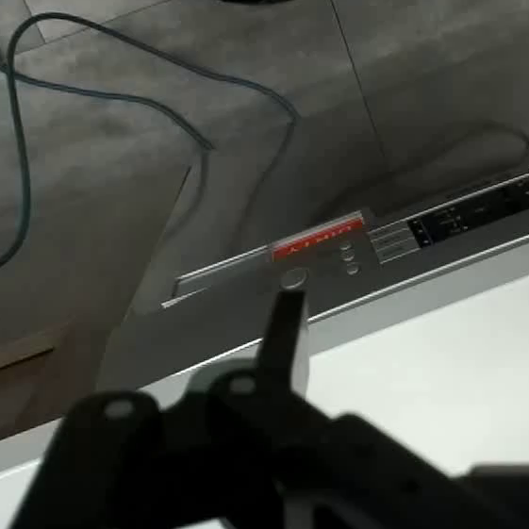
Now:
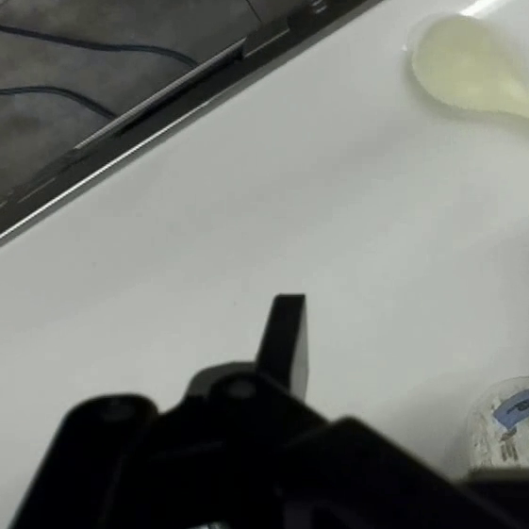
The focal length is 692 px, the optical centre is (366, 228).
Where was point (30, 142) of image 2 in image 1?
[113, 147]
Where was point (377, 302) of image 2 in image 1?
out of view
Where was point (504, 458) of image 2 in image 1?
out of view
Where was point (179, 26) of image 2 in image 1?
[285, 71]
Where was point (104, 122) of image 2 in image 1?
[190, 142]
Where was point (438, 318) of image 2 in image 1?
out of view
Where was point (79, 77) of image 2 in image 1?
[179, 97]
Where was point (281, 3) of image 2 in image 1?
[381, 71]
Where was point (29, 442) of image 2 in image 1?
hidden
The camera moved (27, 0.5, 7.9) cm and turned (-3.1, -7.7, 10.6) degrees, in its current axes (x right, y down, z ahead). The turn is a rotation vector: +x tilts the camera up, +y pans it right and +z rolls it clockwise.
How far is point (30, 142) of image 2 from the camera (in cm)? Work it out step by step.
Same point in image 1: (113, 147)
Lens distortion: small
Without the rotation = (113, 147) rotated by (3.1, 7.7, -10.6) degrees = (199, 151)
Disparity in x = 199 - 30 = 169 px
Pixels from centre = 199 - 366 = -167 px
Depth = (focal length * move right - pixels from centre * move ahead) / disparity = (692 * 27 - (-167) * 7.9) / 169 = (18684 - (-1319.3)) / 169 = 20003.3 / 169 = 118.4 cm
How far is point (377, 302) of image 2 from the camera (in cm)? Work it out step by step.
Same point in image 1: out of view, so can't triangulate
Depth ~ 34.3 cm
